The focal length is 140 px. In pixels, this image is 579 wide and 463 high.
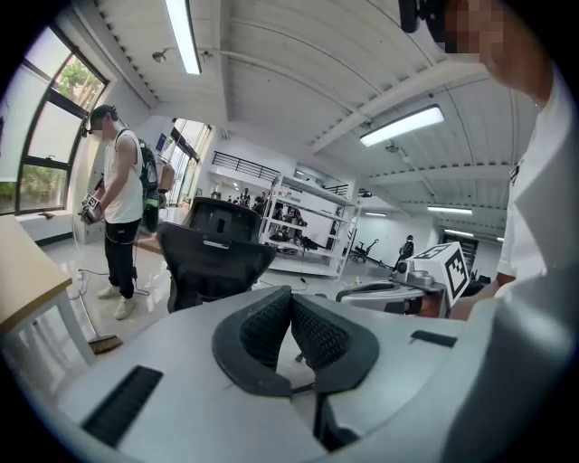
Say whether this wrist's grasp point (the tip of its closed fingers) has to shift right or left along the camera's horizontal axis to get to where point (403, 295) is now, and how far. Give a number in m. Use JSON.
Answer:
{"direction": "right", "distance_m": 0.115}

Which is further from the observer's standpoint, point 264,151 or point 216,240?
point 264,151

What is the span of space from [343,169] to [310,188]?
1293 mm

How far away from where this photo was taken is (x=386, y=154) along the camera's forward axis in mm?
2221

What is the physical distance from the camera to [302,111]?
1850mm

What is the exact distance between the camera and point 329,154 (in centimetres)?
308.4

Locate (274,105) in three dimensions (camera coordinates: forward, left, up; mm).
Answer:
(1809, 247, 2026)

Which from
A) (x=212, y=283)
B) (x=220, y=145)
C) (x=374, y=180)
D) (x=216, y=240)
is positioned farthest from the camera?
(x=220, y=145)

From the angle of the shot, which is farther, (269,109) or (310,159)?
(310,159)

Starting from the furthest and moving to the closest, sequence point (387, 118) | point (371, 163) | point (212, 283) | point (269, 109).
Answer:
point (371, 163)
point (269, 109)
point (387, 118)
point (212, 283)

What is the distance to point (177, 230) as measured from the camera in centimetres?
42.5

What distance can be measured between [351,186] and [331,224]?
172.4cm

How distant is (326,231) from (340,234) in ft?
4.781

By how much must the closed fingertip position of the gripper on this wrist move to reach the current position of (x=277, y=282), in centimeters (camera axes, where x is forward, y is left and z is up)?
(212.6, 21.7, -89.3)

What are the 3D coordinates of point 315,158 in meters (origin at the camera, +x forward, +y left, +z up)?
(3.214, -0.652, 1.744)

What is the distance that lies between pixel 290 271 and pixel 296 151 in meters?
2.784

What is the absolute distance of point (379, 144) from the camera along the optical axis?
203.3 cm

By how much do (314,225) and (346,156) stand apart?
98.67 inches

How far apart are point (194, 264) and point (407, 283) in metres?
0.673

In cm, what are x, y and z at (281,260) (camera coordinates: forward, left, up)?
(288.6, 16.6, -72.2)

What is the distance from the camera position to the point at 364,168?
3201mm

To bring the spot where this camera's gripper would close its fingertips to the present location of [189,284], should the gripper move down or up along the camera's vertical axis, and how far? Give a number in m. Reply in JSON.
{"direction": "down", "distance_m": 0.222}

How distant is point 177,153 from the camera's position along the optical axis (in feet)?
12.129

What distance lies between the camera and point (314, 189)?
2834mm

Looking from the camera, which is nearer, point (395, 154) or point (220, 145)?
point (395, 154)

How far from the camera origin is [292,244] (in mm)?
2483

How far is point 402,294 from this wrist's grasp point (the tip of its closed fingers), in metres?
0.117
